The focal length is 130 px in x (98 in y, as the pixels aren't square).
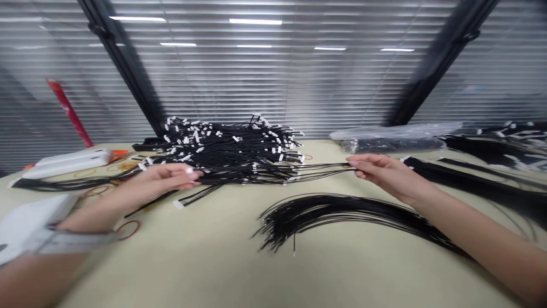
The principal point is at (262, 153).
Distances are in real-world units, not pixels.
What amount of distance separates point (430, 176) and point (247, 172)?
49.1cm

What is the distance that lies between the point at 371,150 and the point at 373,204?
0.931 ft

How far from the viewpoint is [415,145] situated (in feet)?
1.47

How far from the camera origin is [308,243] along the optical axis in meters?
0.20

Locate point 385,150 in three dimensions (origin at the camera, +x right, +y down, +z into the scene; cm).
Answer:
(41.7, -1.3, 45.6)

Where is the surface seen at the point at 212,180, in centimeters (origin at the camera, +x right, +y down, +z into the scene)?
(-12.9, 9.2, 34.0)

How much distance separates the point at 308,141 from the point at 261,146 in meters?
0.24

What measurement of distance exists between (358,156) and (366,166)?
3.8 cm

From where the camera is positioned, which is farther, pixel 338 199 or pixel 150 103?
pixel 150 103

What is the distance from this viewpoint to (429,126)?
43.2 centimetres

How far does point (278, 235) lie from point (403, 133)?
577 mm

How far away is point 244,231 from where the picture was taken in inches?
8.72

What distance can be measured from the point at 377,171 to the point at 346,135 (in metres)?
0.32

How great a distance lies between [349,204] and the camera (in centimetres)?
27.0

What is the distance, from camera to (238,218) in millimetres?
242

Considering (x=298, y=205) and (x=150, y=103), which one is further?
(x=150, y=103)

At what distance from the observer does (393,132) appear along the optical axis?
46.2 centimetres

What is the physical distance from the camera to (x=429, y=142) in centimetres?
45.7

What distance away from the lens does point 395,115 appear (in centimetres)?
57.8

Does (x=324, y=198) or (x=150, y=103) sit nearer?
(x=324, y=198)

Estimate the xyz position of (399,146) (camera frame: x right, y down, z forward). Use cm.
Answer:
(45.4, -2.8, 44.5)
